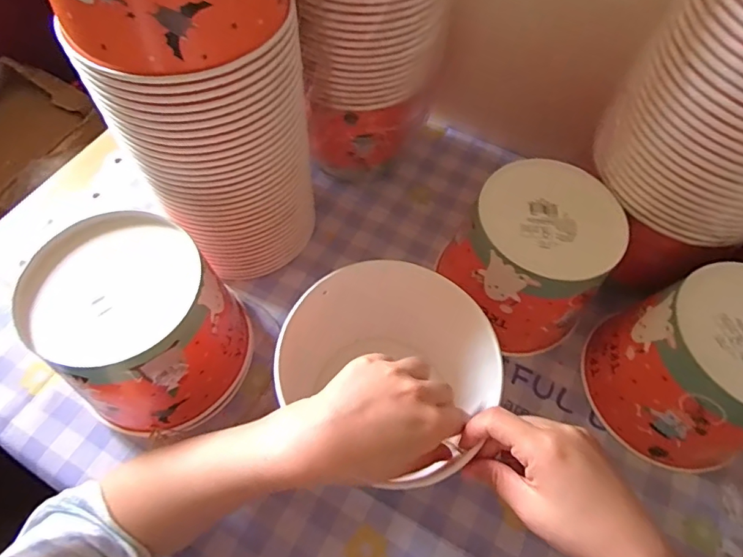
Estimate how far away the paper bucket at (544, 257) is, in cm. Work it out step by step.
Endpoints: (612, 193), (501, 351)
Physical size ≈ 19.0 cm
Apparent size = √((612 - 501)² + (351 - 193)²) = 193 px
Focal length ≈ 470 px
Distance from the camera = focal length × physical size / apparent size = 470 × 19.0 / 193 = 46.3 cm
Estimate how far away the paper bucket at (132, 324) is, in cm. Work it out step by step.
Endpoints: (54, 236), (224, 406)
Physical size ≈ 20.6 cm
Apparent size = √((224 - 54)² + (406 - 236)²) = 240 px
Distance from the camera = focal length × physical size / apparent size = 470 × 20.6 / 240 = 40.3 cm
